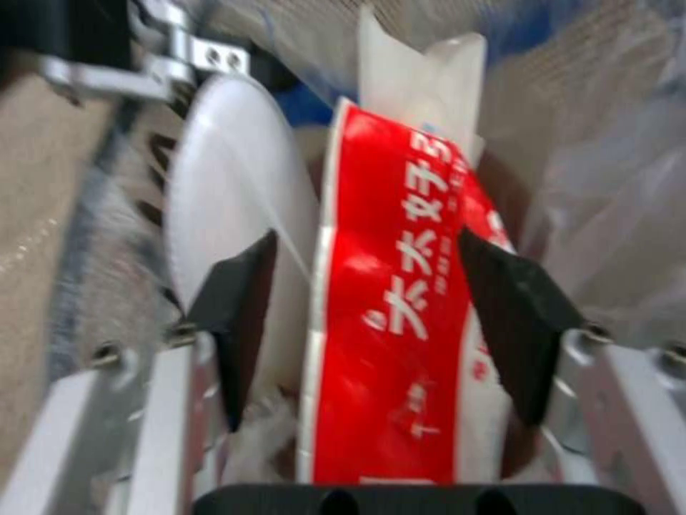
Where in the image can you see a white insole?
(222, 187)

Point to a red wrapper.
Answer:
[400,285]

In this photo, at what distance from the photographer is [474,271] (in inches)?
4.77
